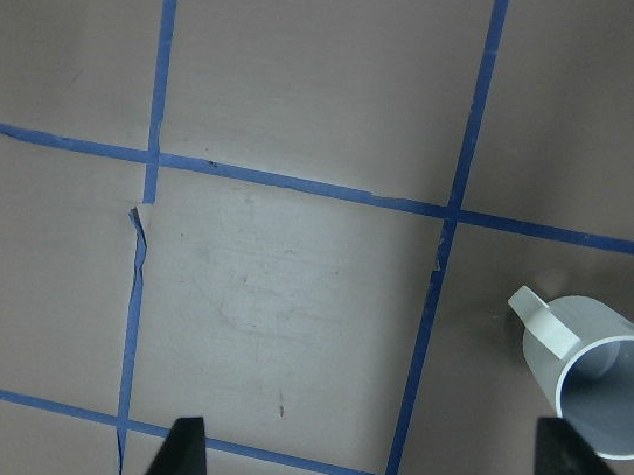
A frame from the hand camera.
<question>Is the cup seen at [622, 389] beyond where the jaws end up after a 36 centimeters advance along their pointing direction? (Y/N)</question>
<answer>N</answer>
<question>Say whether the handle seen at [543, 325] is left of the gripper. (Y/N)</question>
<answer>N</answer>
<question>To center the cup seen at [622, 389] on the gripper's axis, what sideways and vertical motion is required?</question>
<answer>Right 8.1 inches; down 3.2 inches</answer>
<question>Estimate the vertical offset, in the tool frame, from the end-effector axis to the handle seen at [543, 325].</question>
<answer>Down 0.8 inches</answer>
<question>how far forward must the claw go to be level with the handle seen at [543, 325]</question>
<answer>About 7.4 inches</answer>
